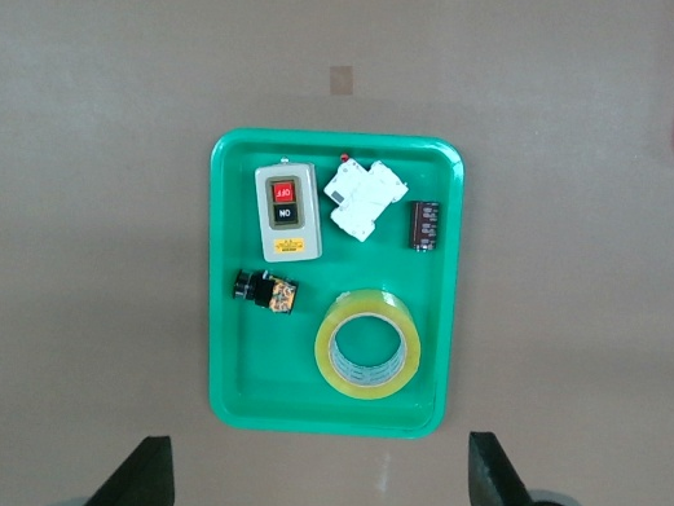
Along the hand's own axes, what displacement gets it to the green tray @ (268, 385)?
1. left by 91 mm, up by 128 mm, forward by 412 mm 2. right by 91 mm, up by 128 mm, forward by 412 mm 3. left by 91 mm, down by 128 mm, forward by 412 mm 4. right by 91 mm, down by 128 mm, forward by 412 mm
3
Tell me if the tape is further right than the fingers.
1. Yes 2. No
1
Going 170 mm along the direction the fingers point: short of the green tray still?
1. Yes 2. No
1
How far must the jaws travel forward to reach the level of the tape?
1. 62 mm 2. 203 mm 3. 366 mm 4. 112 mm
3
